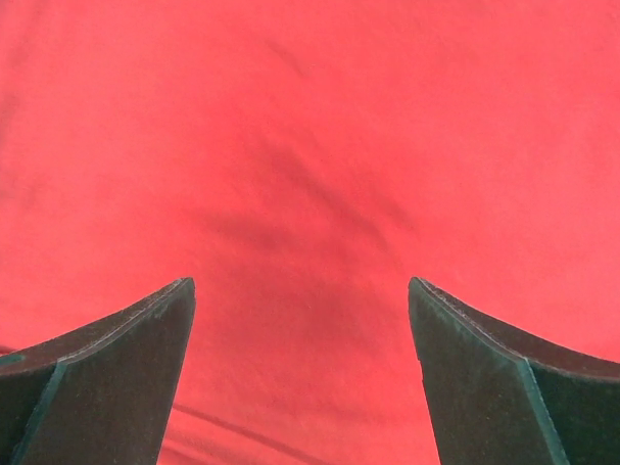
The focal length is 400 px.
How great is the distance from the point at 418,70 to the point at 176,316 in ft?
0.546

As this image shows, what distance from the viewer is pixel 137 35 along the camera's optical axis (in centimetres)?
21.7

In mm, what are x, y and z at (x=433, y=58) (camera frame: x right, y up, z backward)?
(62, 88, -203)

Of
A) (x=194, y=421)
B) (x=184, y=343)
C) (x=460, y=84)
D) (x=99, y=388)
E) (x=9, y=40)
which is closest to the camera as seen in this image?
(x=99, y=388)

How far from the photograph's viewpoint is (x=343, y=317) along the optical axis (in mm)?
240

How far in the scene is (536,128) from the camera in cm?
20.4

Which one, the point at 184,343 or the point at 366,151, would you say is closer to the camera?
the point at 184,343

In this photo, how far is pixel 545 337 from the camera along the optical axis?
22.8cm

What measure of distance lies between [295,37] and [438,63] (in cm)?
7.4

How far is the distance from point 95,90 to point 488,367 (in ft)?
0.792

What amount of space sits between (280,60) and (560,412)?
19.9 centimetres

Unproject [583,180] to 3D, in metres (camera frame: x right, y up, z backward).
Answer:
(0.141, 0.027, -0.207)

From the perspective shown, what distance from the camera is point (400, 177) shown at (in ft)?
0.716

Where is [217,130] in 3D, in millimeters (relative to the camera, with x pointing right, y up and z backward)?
(-52, 57, -224)

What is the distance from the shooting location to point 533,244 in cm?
21.7

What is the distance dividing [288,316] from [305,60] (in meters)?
0.145

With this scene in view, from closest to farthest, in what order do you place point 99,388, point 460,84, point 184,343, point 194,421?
point 99,388, point 184,343, point 460,84, point 194,421

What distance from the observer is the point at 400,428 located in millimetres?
252

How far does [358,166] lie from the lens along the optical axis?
0.721 feet

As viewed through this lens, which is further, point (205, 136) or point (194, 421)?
point (194, 421)

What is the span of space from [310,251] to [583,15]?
17.7 cm

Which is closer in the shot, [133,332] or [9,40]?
[133,332]

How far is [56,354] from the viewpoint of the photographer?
0.255ft
